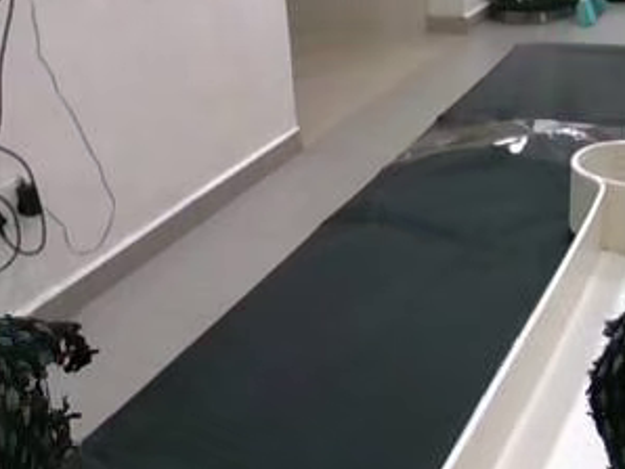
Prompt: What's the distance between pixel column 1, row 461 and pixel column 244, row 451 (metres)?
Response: 0.195

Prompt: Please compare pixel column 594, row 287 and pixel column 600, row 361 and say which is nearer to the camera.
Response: pixel column 600, row 361

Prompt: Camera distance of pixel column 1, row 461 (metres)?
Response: 0.076

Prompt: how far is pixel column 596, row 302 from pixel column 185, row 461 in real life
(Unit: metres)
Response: 0.189

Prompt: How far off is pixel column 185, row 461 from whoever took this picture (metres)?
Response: 0.262

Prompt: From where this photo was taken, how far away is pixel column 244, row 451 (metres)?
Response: 0.264

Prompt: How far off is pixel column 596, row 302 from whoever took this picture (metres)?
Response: 0.359

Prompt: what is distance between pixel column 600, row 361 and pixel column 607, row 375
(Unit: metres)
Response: 0.005

